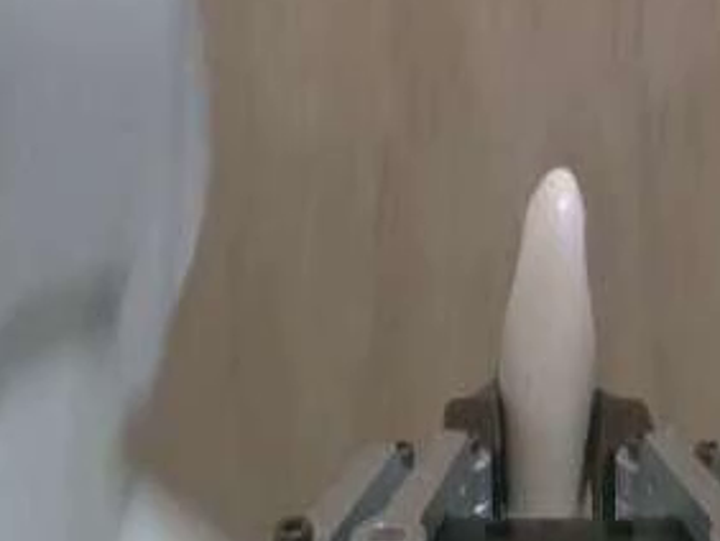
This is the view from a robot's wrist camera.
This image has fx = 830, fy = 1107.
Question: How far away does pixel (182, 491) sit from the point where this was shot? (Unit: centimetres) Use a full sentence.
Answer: In this image, the depth of pixel (182, 491) is roughly 64.5 cm.

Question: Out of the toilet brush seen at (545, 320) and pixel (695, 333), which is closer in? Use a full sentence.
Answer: Out of the toilet brush seen at (545, 320) and pixel (695, 333), closest to the camera is the toilet brush seen at (545, 320).

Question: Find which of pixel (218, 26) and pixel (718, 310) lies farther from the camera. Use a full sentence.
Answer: From the camera's viewpoint, the farther of pixel (218, 26) and pixel (718, 310) is pixel (218, 26).

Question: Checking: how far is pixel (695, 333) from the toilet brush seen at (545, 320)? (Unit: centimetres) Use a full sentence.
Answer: In the real scene, pixel (695, 333) and the toilet brush seen at (545, 320) are separated by 38.1 cm, point to point.

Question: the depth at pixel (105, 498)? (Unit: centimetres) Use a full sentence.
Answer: Measured from the camera, pixel (105, 498) is 30.9 cm away.

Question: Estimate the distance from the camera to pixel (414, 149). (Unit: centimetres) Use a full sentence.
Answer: Judging by eye, pixel (414, 149) is 57.4 cm from the camera.

